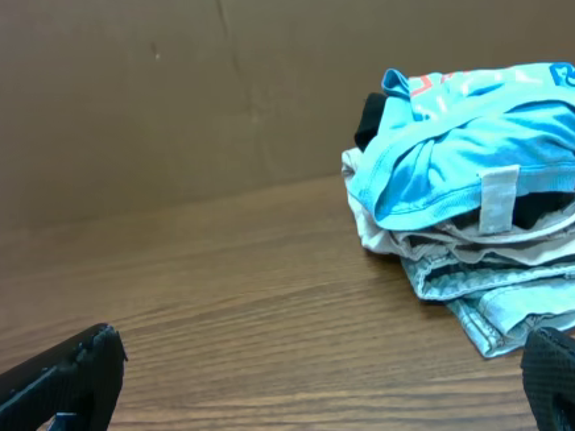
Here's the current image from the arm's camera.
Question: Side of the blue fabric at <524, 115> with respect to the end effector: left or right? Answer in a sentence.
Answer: The lateral correction needed for the blue fabric at <524, 115> is to the right.

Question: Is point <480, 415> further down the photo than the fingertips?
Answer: Yes.

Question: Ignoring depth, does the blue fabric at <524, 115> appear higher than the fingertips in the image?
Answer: Yes.

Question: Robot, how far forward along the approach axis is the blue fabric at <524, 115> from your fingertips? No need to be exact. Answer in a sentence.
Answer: The blue fabric at <524, 115> lies ahead of the gripper tips, along the gripper axis, by 0.23 m.

